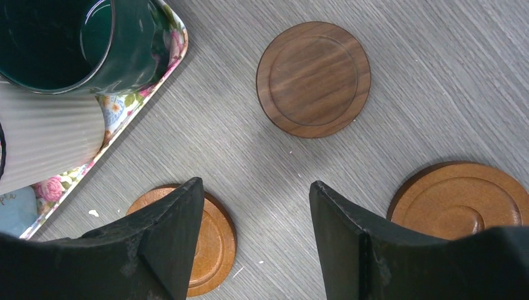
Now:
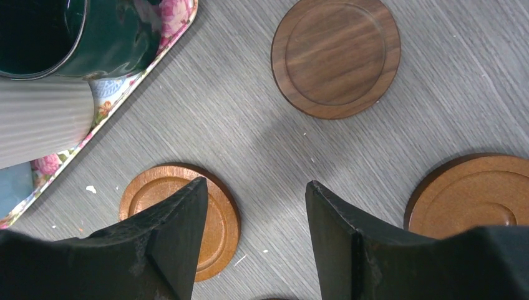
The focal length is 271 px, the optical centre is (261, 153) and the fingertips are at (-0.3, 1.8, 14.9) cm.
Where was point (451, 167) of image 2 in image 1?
[423, 176]
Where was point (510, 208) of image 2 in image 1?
[477, 209]
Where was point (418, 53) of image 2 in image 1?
[387, 76]
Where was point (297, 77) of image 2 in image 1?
[280, 102]
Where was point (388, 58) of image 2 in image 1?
[360, 82]
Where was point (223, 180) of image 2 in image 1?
[218, 198]
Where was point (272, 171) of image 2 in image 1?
[263, 187]
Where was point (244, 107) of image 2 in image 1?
[234, 131]
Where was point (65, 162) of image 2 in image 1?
[68, 189]
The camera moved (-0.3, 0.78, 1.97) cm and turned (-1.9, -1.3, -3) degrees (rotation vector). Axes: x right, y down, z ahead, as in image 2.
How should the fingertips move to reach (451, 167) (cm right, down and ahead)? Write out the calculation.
In image 1: (423, 176)
Lens distortion: small
With the camera's turn undone = (423, 176) rotated by (1.9, 1.3, 3) degrees = (430, 176)
Shift in x = 430 - 451 = -21 px
Pixels from centre = 430 - 261 = 169 px
Depth = (focal length × move right - pixels from centre × move ahead) / shift = (271 × (-0.3) - 169 × 1.97) / (-21) = (-81.3 - 332.93) / (-21) = -414.23 / (-21) = 19.7 cm
Right of the camera ≈ 14.0 cm
Down from the camera ≈ 1.1 cm
Offset = (right, down, depth) - fingertips = (14.0, 1.1, 19.7) - (-0.3, 1.8, 14.9) = (14.3, -0.7, 4.8) cm
Between the fingers? no
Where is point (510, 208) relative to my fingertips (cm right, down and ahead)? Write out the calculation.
In image 1: (477, 209)
Lens distortion: small
With the camera's turn undone = (477, 209) rotated by (1.9, 1.3, 3) degrees = (483, 212)
Shift in x = 483 - 510 = -27 px
Pixels from centre = 483 - 261 = 222 px
Depth = (focal length × move right - pixels from centre × move ahead) / shift = (271 × (-0.3) - 222 × 1.97) / (-27) = (-81.3 - 437.34) / (-27) = -518.64 / (-27) = 19.2 cm
Right of the camera ≈ 17.9 cm
Down from the camera ≈ 3.9 cm
Offset = (right, down, depth) - fingertips = (17.9, 3.9, 19.2) - (-0.3, 1.8, 14.9) = (18.2, 2.1, 4.3) cm
Between the fingers? no
